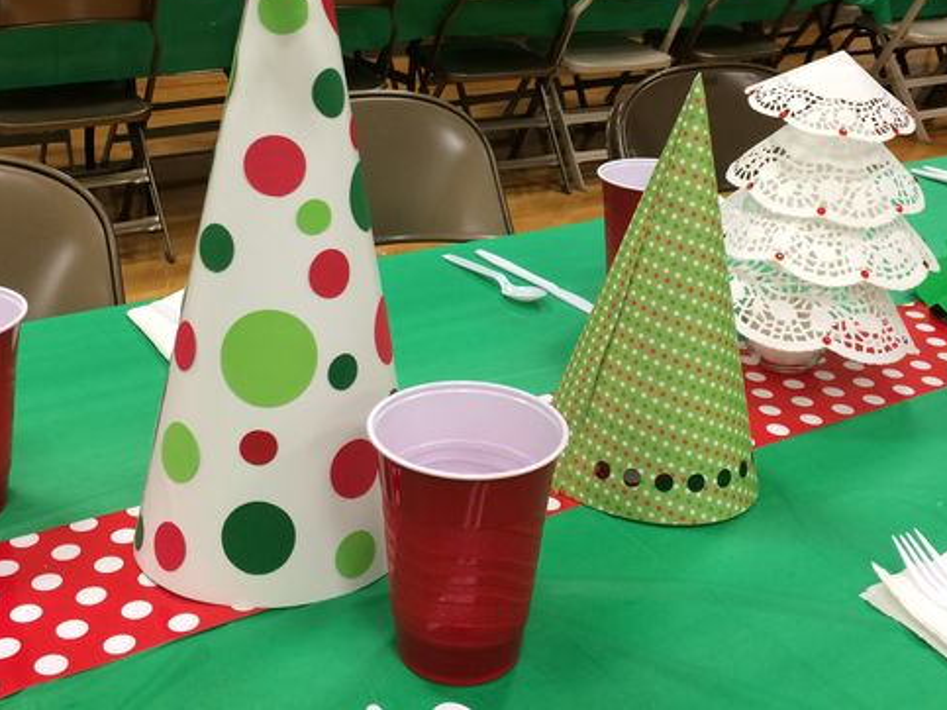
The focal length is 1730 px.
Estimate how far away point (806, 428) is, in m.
1.04
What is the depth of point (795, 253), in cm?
103.9
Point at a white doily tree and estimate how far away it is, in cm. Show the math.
Location: (824, 222)
Edge pixels: (812, 363), (828, 57)
Size in the image = √((828 - 812)² + (363 - 57)²) = 306 px
True size ≈ 18.7 cm
Distance = focal length × true size / size in the image = 1730 × 18.7 / 306 = 105.7 cm
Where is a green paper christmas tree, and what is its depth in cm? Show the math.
Location: (661, 357)
Edge pixels: (649, 518), (697, 79)
Size in the image = √((697 - 649)² + (518 - 79)²) = 442 px
True size ≈ 23.4 cm
Distance = focal length × true size / size in the image = 1730 × 23.4 / 442 = 91.6 cm
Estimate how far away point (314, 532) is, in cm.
82.7
